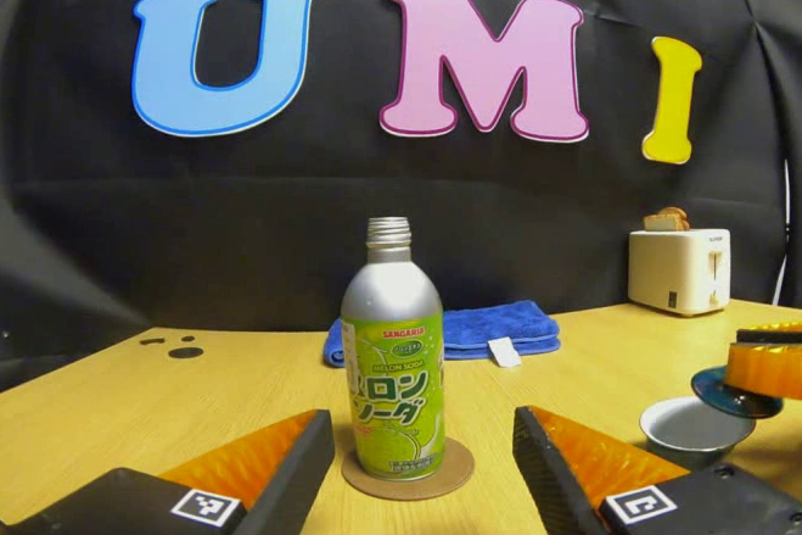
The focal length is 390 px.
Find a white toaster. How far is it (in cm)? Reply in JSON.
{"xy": [678, 272], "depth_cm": 58.6}
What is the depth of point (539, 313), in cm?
58.2
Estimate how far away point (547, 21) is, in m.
0.550
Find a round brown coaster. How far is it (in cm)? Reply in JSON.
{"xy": [454, 467], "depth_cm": 22.8}
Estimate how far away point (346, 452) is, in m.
0.252
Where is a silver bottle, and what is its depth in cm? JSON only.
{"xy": [393, 362], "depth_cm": 20.4}
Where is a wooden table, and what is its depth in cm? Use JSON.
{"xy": [214, 400], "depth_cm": 33.0}
